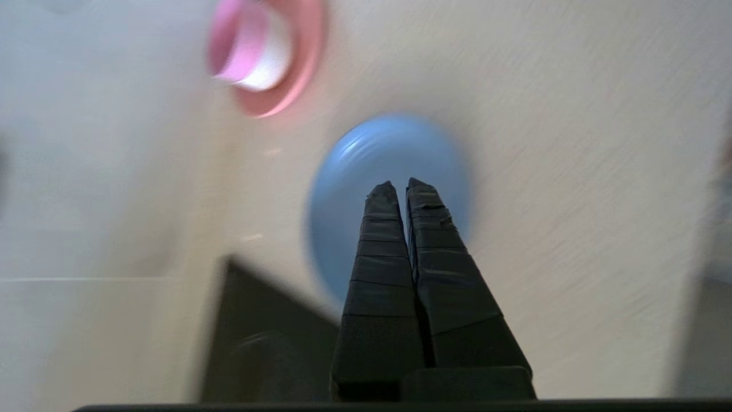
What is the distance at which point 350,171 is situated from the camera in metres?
0.402

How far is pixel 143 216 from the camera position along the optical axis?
1.789 feet

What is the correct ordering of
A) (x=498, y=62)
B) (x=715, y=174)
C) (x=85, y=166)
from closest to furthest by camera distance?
(x=715, y=174) < (x=498, y=62) < (x=85, y=166)

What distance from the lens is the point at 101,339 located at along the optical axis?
531mm

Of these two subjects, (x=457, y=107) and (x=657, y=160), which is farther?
(x=457, y=107)

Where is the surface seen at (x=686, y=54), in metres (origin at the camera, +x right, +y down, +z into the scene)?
(0.203, -0.098, 0.231)

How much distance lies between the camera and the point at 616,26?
10.10 inches

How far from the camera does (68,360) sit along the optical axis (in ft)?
1.663

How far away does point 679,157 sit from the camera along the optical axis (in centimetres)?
22.6

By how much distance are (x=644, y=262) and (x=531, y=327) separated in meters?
0.085

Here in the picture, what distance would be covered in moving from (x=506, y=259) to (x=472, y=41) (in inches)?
7.57

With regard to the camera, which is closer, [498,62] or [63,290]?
[498,62]

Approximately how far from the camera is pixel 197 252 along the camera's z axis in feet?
1.959

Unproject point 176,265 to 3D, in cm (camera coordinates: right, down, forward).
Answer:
(-29.7, 8.8, 58.7)

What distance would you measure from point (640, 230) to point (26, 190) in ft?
2.052

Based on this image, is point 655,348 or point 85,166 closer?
point 655,348

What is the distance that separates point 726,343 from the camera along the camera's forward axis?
20.5 centimetres

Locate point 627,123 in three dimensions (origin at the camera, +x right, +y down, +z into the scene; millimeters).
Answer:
(177, -58, 246)

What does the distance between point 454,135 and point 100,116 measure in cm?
46.1

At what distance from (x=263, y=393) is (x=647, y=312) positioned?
41.0 cm

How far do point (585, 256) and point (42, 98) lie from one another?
595 mm

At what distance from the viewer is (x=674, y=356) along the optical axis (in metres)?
0.216

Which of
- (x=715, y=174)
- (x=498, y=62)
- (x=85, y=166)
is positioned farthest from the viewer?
(x=85, y=166)
